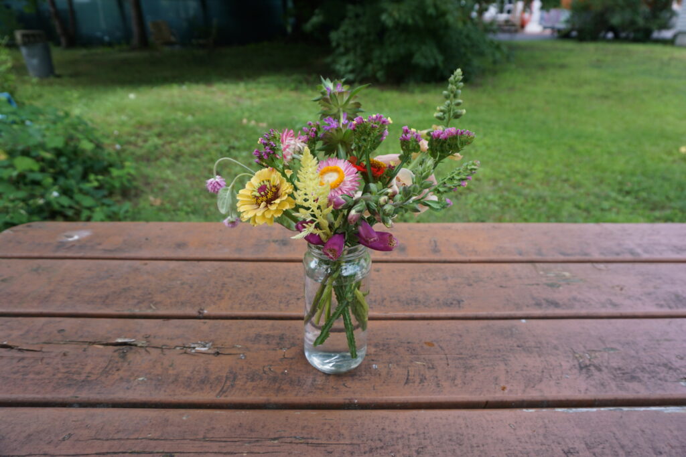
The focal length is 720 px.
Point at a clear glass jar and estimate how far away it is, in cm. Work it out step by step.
Pixel: (336, 308)
Endpoints: (333, 372), (346, 249)
Apparent span = √((346 - 333)² + (372 - 249)²) = 124 px
True span ≈ 14.3 cm
Depth = focal length · true span / apparent span = 720 · 14.3 / 124 = 83.0 cm
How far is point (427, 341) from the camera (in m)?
0.92
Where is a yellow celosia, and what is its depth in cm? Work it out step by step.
Pixel: (312, 198)
Endpoints: (305, 147), (322, 239)
Apparent span = √((322 - 305)² + (239 - 147)²) = 94 px
True span ≈ 9.5 cm
Depth = focal length · true span / apparent span = 720 · 9.5 / 94 = 72.8 cm
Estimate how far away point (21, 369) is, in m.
0.87
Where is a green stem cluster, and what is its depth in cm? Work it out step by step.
Pixel: (342, 309)
Endpoints: (333, 263), (351, 356)
Apparent span = √((351 - 333)² + (356 - 263)²) = 95 px
True span ≈ 10.8 cm
Depth = focal length · true span / apparent span = 720 · 10.8 / 95 = 81.9 cm
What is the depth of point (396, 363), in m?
0.88
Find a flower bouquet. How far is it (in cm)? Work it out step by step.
Pixel: (344, 203)
Endpoints: (305, 352), (455, 71)
Apparent span = √((455 - 305)² + (352 - 71)²) = 319 px
True span ≈ 34.5 cm
Depth = focal length · true span / apparent span = 720 · 34.5 / 319 = 77.9 cm
